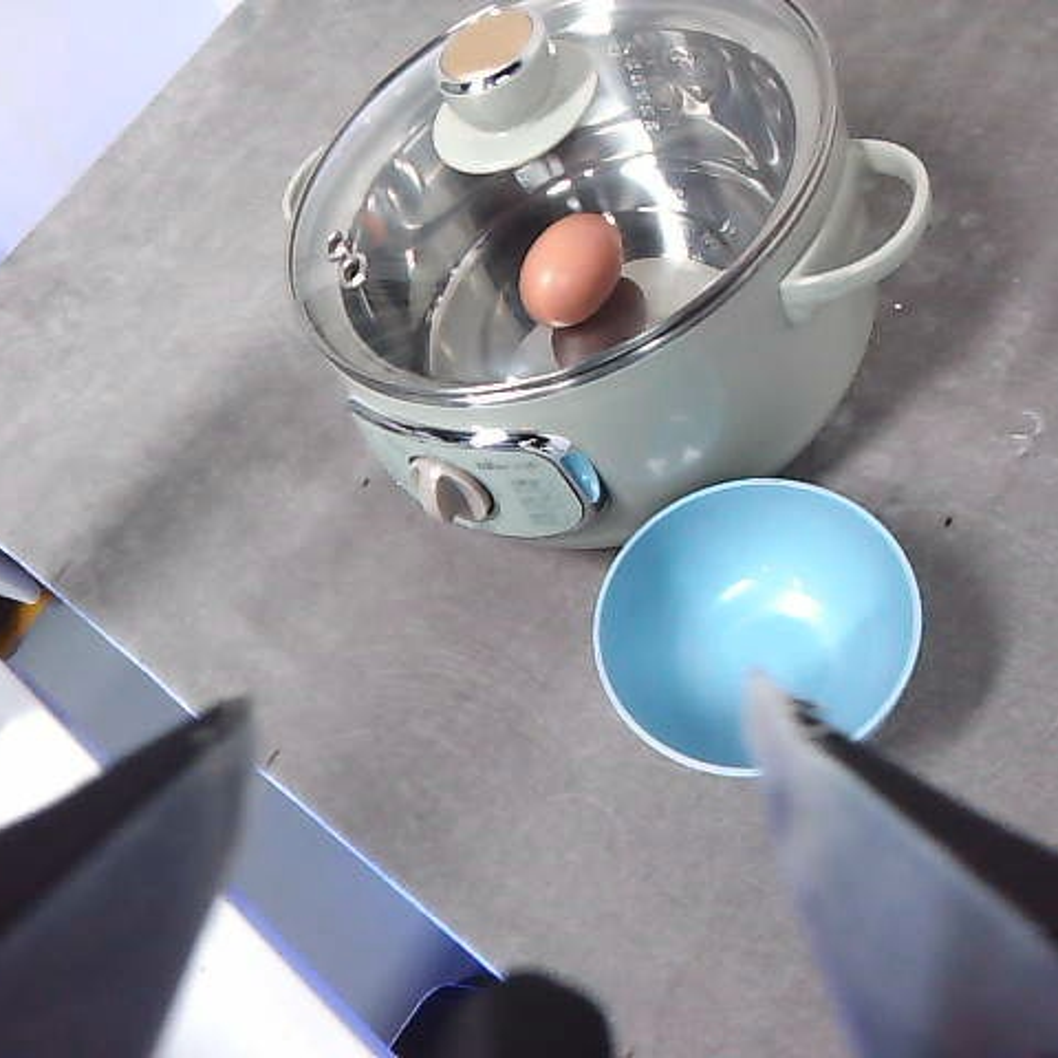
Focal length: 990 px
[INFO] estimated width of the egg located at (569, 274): 4.6 centimetres.
